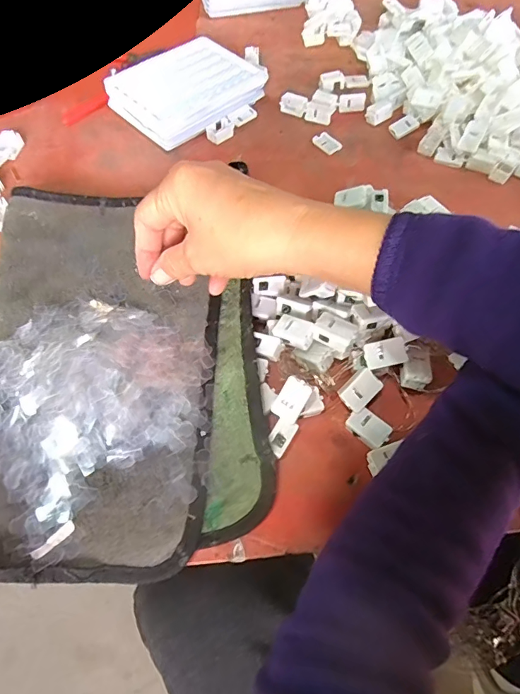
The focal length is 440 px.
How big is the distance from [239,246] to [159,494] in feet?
0.51

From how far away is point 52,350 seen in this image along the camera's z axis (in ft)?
0.97

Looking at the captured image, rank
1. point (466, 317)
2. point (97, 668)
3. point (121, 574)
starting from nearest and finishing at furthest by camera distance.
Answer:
1. point (466, 317)
2. point (121, 574)
3. point (97, 668)

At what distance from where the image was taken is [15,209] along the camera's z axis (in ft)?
1.18

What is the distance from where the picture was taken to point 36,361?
0.29m

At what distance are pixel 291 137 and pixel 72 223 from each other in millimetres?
231

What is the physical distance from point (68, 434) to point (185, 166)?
0.18m

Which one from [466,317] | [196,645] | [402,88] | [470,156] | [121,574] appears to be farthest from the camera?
[402,88]

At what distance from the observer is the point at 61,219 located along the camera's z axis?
0.37m

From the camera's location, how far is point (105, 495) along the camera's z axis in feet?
0.88

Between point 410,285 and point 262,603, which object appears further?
point 262,603

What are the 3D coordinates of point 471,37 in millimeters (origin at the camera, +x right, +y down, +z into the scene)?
(206, -302, 429)

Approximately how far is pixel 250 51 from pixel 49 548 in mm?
521

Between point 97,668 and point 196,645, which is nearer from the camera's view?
point 196,645

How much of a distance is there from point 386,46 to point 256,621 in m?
0.54

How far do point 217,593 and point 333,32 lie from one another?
58.9 centimetres

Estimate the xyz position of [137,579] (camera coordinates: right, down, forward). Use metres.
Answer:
(-0.069, 0.131, 0.248)

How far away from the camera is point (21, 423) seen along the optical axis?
11.03 inches

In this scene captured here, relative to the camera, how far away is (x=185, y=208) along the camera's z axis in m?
0.25

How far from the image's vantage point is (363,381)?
0.29 metres

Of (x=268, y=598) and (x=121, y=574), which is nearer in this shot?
(x=121, y=574)

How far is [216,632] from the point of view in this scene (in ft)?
0.94

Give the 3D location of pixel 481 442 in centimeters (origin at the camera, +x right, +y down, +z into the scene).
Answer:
(11.3, 4.8, 22.5)
